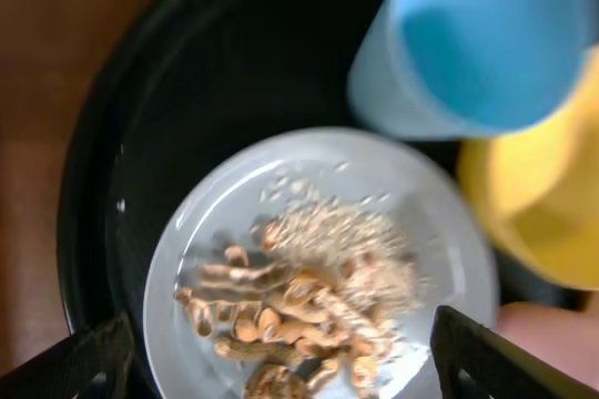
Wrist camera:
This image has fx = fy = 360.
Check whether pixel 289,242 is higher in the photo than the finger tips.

yes

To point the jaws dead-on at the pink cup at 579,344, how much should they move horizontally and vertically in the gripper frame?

right 0.129 metres, then down 0.052 metres

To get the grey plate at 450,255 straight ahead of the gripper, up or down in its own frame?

down

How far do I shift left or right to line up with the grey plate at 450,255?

right 0.098 metres

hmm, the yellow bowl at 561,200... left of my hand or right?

right

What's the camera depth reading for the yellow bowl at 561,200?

0.219 metres

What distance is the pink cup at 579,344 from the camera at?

0.155 metres

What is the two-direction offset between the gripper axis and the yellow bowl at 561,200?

right 0.170 metres, then down 0.024 metres

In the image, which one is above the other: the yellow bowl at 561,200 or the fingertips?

the yellow bowl at 561,200

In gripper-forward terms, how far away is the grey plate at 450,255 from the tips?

0.104 metres

